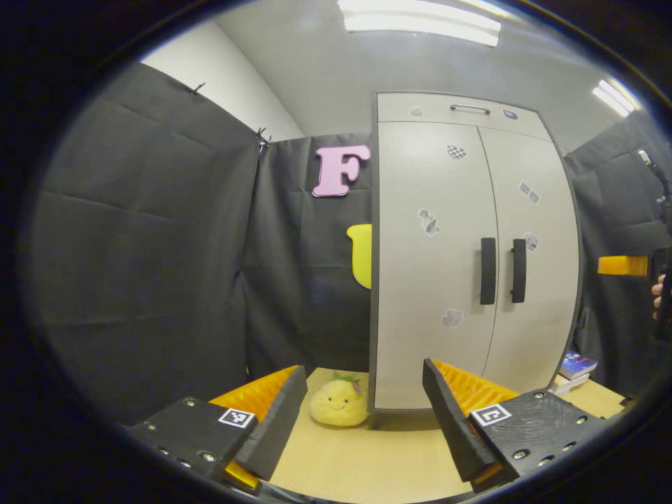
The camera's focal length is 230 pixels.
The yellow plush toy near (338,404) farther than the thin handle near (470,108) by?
2.3 in
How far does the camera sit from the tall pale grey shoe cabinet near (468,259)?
8.3 in
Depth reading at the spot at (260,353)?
19.4 in
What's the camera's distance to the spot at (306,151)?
21.0 in
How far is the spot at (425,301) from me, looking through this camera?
8.6 in
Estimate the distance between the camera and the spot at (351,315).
18.6 in
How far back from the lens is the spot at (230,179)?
17.7 in
